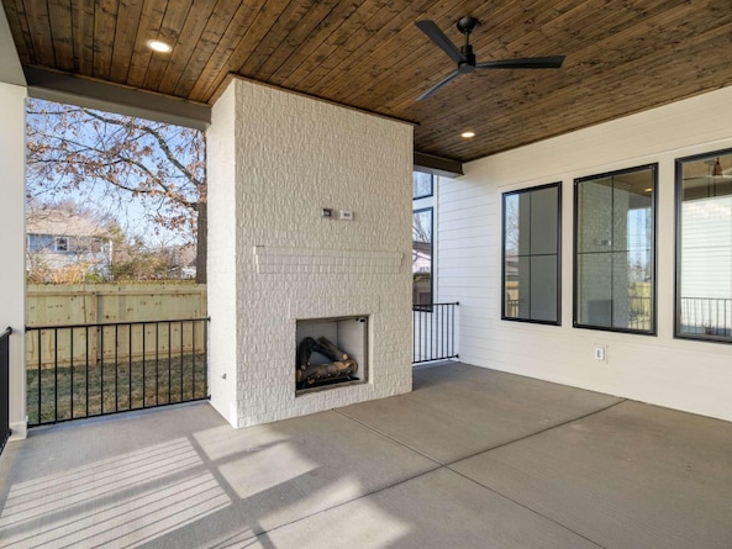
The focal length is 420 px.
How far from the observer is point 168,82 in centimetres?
372

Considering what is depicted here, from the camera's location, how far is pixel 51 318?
235 inches

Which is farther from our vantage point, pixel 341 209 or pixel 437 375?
pixel 437 375

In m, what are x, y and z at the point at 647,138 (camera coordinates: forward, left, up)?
(4.31, -2.91, 1.40)

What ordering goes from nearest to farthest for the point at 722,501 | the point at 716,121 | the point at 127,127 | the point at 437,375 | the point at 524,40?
the point at 722,501 → the point at 524,40 → the point at 716,121 → the point at 437,375 → the point at 127,127

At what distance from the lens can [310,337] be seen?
4.50m

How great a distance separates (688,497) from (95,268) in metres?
7.66

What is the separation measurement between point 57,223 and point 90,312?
1683 millimetres

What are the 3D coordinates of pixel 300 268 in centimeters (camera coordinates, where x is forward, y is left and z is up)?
(393, 62, 6)

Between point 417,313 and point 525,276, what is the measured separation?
2.04 metres

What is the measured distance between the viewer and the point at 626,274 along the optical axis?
4491mm

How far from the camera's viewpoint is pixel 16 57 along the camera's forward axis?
3.03 metres

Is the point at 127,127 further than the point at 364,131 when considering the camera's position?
Yes

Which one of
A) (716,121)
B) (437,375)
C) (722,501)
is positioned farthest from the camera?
(437,375)

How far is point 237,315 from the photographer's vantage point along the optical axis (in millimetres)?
3606

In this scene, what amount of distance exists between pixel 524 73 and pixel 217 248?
10.4ft

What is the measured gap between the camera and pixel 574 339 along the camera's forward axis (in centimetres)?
488

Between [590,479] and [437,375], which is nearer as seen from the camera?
[590,479]

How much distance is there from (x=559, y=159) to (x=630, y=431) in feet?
10.4

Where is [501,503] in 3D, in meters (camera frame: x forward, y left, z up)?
(2.32, -0.77, -1.30)

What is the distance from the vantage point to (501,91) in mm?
3916

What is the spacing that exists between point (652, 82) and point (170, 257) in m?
7.11

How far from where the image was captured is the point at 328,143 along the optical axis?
163 inches
